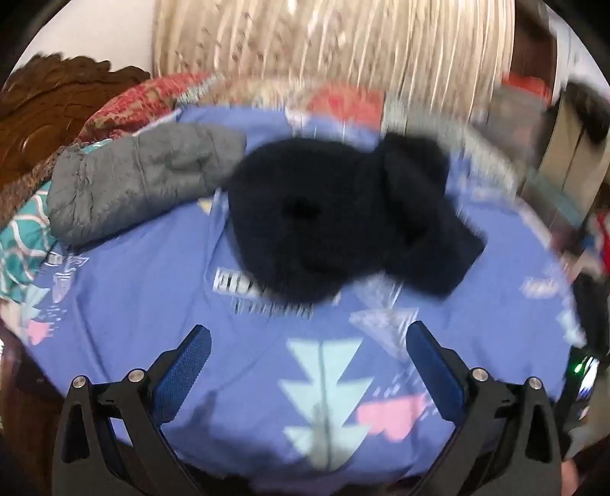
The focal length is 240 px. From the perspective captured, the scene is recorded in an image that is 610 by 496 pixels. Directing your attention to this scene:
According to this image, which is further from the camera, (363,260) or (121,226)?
(121,226)

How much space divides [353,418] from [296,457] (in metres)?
0.067

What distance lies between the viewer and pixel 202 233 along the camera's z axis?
35.1 centimetres

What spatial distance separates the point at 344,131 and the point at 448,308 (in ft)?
1.750

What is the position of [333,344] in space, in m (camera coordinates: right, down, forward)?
(0.030, 0.093, 0.244)

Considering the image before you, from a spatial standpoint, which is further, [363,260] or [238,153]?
[238,153]

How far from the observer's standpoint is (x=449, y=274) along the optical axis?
261 millimetres

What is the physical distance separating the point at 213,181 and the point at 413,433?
20.51 inches

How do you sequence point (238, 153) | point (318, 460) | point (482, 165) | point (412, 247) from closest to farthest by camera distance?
point (318, 460)
point (412, 247)
point (238, 153)
point (482, 165)

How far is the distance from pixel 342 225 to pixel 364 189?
0.179 feet

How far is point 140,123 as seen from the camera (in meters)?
0.527

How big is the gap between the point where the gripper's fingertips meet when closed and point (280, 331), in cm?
13.1

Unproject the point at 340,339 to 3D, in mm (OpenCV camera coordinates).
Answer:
(38, 89, 249)

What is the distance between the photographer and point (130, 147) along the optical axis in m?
0.353

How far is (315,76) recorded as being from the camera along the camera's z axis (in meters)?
0.688

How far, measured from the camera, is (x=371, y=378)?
0.708 feet

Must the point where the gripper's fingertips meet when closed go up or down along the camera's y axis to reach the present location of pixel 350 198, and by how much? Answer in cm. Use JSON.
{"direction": "up", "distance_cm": 11.0}

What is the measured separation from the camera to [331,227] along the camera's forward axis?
0.900 ft

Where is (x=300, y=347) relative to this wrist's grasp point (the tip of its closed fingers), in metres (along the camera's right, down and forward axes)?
(-0.005, 0.059, 0.109)

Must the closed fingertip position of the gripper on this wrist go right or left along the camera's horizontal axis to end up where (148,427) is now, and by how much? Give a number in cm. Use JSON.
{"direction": "left", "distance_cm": 4.3}

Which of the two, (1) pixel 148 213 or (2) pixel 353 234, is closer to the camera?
(2) pixel 353 234

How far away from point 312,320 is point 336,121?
1.846 feet

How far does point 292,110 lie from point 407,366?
0.666 m

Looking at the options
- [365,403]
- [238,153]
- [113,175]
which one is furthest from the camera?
[238,153]

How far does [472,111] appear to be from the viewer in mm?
958

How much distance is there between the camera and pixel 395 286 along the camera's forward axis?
0.309 meters

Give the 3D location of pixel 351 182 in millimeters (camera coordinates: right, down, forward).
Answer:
(58, -97, 282)
